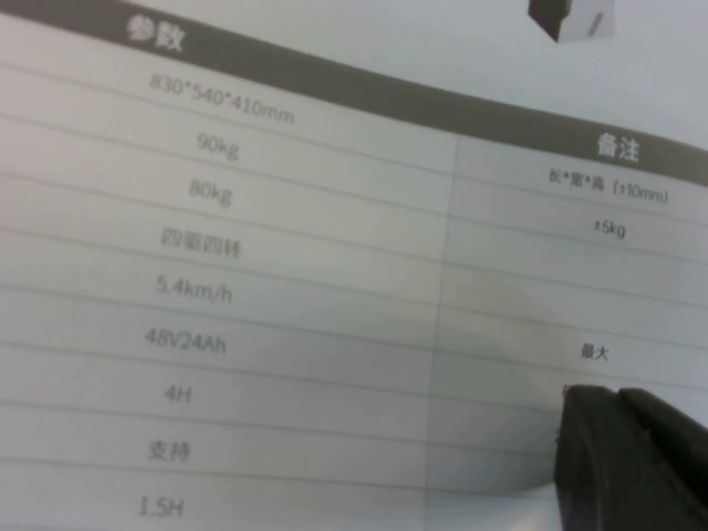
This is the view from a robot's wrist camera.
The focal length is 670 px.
Find the distance between pixel [572, 491] and the camera. (Unit: m) Just the number. Answer: 0.104
Which of these is closer to the viewer: pixel [656, 61] or pixel [284, 319]? Answer: pixel [284, 319]
Can you measure pixel [479, 148] to pixel [572, 491] in m? Just the number. Answer: 0.065
